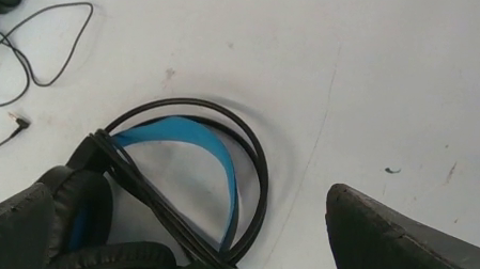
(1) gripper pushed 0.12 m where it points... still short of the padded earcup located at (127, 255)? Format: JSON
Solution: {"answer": false}
